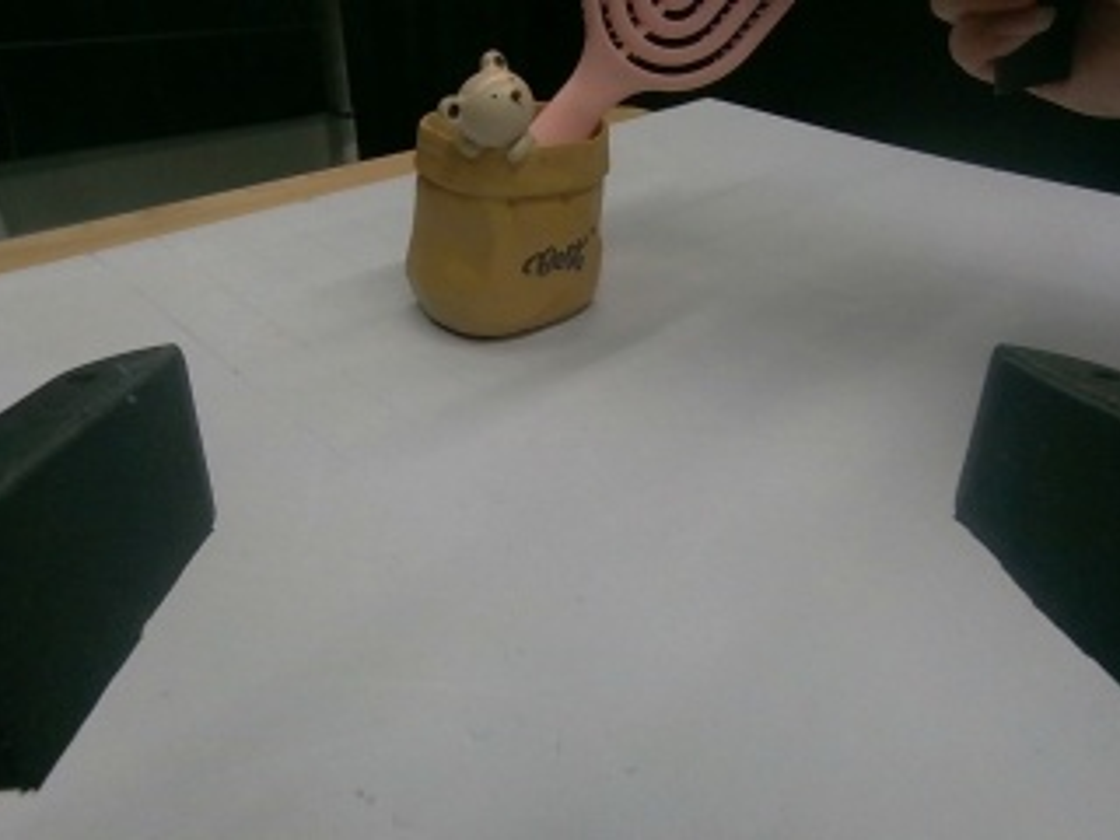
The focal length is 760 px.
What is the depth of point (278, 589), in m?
0.201
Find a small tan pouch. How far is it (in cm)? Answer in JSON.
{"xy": [505, 218], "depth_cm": 28.6}
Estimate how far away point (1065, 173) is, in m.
0.560
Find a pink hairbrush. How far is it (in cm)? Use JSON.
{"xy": [673, 50], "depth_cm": 29.0}
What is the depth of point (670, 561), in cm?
21.6
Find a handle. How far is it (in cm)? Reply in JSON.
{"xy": [1037, 64], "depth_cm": 27.1}
